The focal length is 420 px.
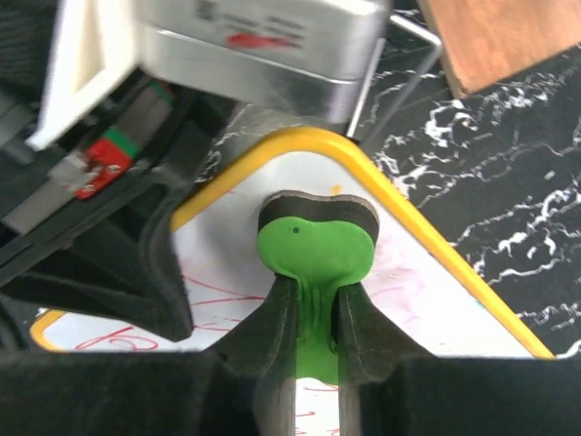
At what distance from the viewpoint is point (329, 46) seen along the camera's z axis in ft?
0.244

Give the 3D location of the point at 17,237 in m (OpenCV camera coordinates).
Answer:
(-0.078, 0.006, 0.127)

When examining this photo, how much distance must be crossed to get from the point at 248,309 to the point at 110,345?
3.26 inches

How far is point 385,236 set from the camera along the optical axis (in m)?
0.143

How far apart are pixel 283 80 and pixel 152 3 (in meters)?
0.026

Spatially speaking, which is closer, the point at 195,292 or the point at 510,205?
the point at 195,292

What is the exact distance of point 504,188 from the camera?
0.345 m

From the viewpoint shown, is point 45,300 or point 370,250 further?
point 45,300

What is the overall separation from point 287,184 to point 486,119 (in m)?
0.271

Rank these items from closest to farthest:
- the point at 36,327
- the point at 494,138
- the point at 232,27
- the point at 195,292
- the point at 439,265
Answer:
the point at 232,27
the point at 439,265
the point at 195,292
the point at 36,327
the point at 494,138

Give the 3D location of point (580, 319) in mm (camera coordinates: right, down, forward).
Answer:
(272, 95, 371)

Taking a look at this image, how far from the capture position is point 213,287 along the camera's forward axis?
17.5 centimetres

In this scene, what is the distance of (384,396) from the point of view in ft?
0.148

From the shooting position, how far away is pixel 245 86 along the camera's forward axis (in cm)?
8.3

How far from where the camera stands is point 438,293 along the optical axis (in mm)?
161

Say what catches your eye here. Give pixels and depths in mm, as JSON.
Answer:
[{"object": "green eraser", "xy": [316, 242], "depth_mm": 123}]

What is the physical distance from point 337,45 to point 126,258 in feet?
0.359

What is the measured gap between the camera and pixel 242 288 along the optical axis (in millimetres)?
173
